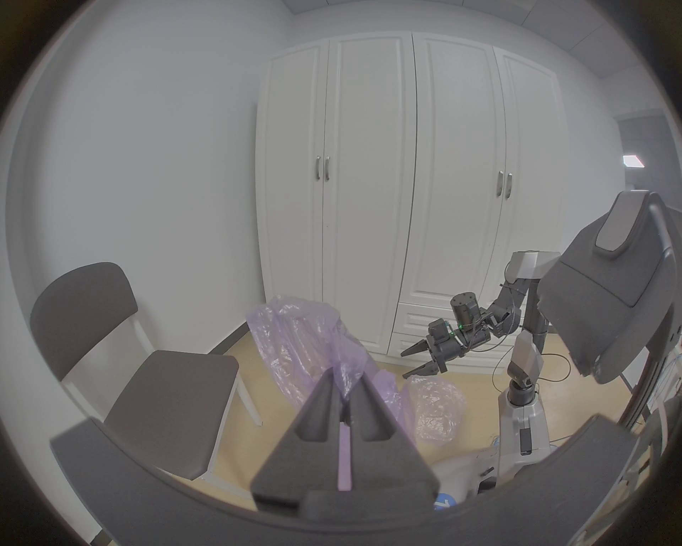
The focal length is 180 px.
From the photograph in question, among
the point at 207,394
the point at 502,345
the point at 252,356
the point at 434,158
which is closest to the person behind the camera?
the point at 207,394

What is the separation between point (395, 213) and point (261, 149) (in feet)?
2.494

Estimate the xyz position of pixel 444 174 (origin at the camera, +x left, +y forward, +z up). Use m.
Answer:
(-0.428, 0.632, 0.405)

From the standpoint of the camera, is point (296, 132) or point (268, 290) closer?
point (296, 132)

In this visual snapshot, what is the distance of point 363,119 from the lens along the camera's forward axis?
2.104 feet

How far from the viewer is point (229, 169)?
0.907m

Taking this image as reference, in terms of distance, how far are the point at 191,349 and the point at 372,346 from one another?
103.1 cm

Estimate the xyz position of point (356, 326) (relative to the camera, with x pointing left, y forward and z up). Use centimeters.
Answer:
(-9.4, 101.3, -29.7)

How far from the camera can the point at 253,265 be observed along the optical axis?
4.216ft

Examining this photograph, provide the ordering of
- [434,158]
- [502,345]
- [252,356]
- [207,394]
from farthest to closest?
[252,356] > [502,345] > [434,158] > [207,394]

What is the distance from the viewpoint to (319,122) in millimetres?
693

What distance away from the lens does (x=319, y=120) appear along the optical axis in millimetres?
688

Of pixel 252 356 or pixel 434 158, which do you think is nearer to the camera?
pixel 434 158

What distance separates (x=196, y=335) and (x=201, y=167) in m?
0.906

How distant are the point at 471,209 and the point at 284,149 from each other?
902mm

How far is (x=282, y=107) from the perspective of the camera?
2.299 feet

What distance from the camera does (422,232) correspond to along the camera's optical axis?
745 mm

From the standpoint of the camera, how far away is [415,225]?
74.4 cm

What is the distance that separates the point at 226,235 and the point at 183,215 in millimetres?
309

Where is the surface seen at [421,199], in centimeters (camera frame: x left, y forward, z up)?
(-34.1, 69.8, 30.9)

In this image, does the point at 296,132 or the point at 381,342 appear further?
the point at 381,342

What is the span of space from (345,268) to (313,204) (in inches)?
13.60

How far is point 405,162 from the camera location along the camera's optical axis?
26.13 inches
